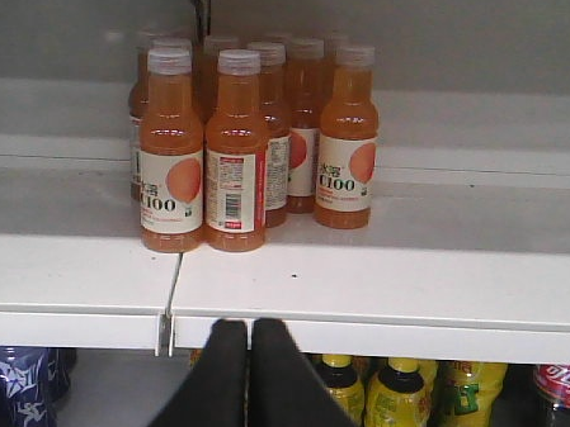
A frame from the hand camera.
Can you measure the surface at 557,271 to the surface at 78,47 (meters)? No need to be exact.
About 0.61 metres, straight-line.

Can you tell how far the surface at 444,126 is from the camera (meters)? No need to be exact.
I'd say 0.84 metres.

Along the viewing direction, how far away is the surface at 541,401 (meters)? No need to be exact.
Roughly 0.77 metres from the viewpoint.

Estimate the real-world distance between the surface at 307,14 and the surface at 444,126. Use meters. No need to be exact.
Roughly 0.23 metres.

